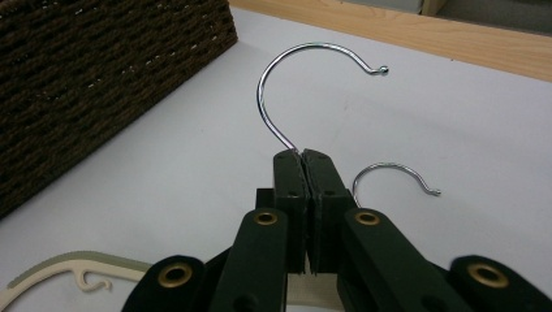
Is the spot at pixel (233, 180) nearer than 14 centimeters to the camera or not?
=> No
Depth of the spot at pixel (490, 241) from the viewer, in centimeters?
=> 15.7 centimeters or so.
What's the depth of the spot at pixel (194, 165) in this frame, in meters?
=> About 0.232 meters from the camera.
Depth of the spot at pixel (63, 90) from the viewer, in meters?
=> I'd say 0.223 meters.
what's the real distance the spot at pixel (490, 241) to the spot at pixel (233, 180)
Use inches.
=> Best guess: 6.5 inches.
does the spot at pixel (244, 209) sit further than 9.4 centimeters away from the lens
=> Yes
